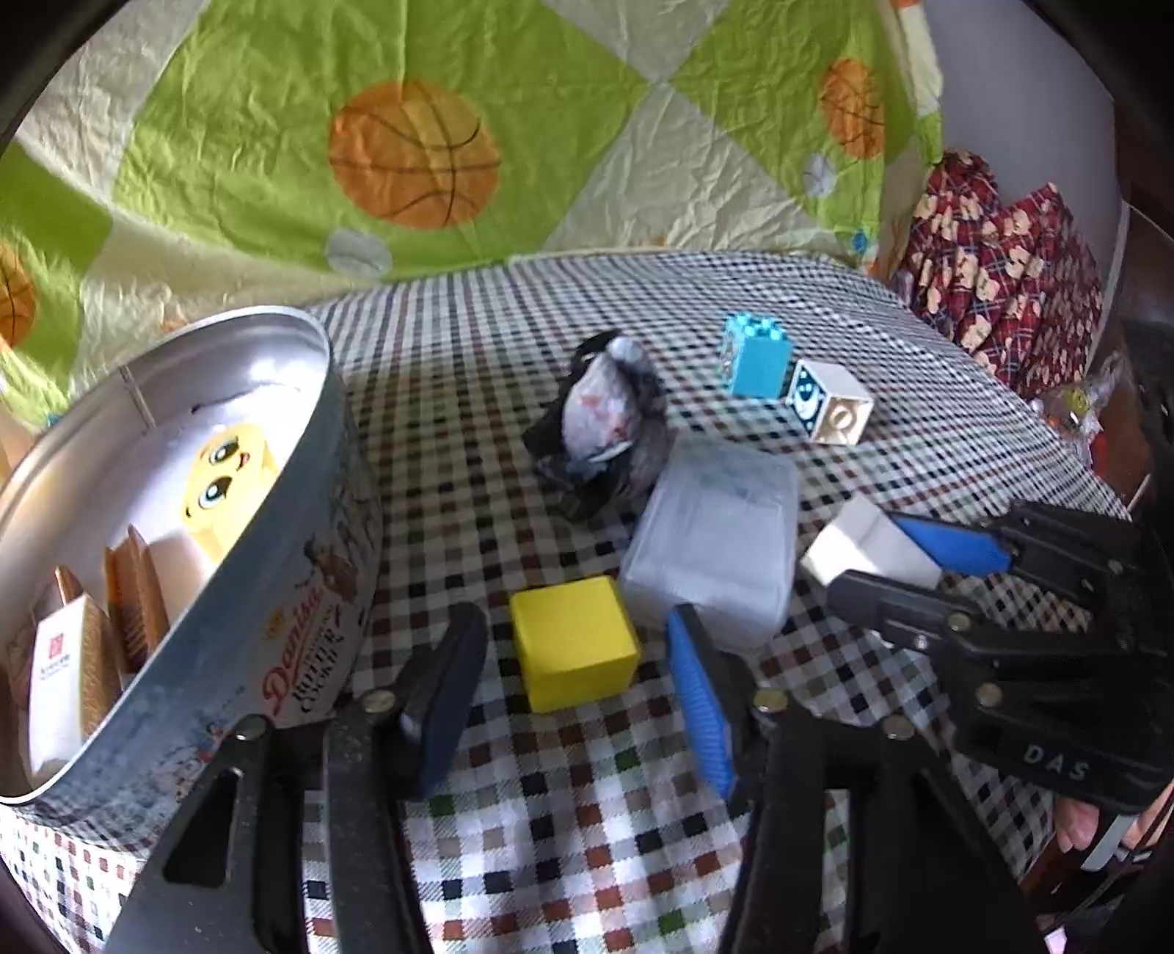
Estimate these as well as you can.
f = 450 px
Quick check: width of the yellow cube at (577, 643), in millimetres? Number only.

30

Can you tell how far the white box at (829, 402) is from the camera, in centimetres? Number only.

19.8

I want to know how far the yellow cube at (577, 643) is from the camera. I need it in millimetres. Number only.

108

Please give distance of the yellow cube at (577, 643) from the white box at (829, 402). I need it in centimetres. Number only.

18.0

